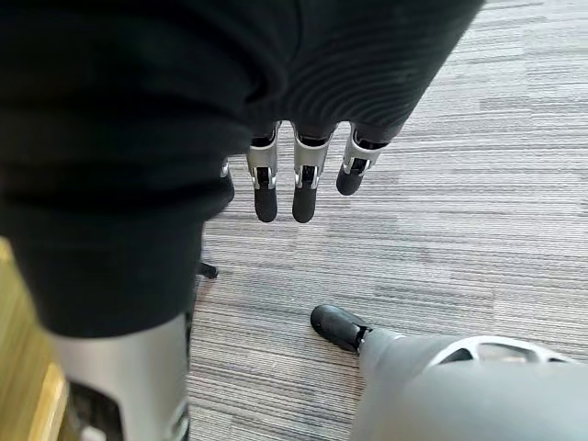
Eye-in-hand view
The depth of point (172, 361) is 6.1 cm.
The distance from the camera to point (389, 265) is 55.7 cm.
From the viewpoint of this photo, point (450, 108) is 61.7 cm away.
